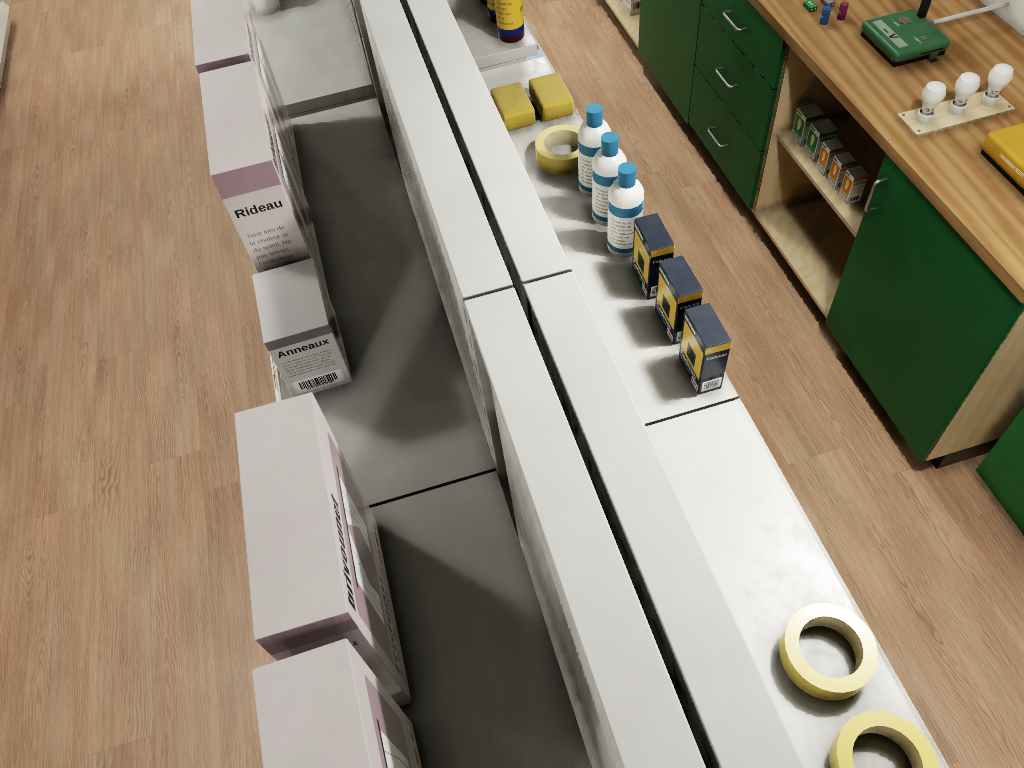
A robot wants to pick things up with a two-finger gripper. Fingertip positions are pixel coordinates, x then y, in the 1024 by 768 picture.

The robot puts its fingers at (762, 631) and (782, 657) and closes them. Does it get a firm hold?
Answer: No

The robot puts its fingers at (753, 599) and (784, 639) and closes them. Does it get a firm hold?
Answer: No

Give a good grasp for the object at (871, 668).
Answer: [[842, 667], [872, 690]]

